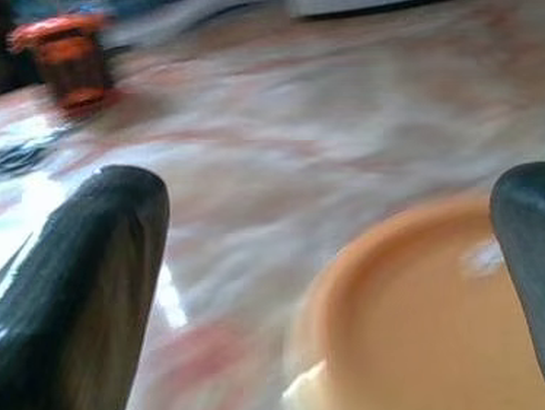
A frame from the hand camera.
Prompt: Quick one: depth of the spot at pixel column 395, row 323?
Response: About 188 mm from the camera.

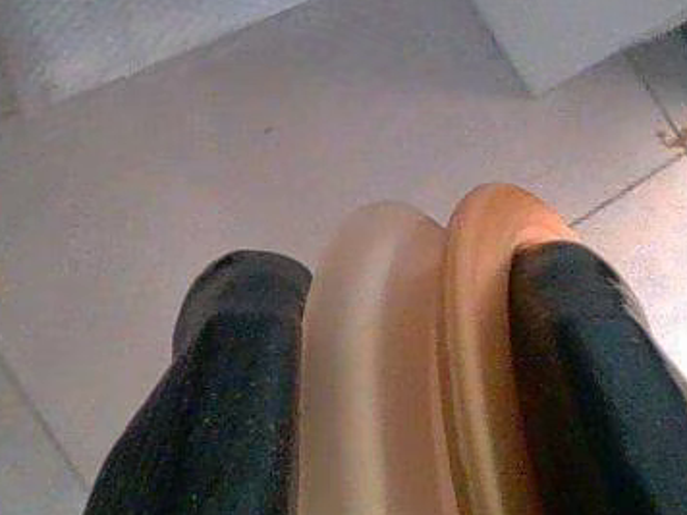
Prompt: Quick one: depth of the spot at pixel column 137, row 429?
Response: About 68 mm from the camera.

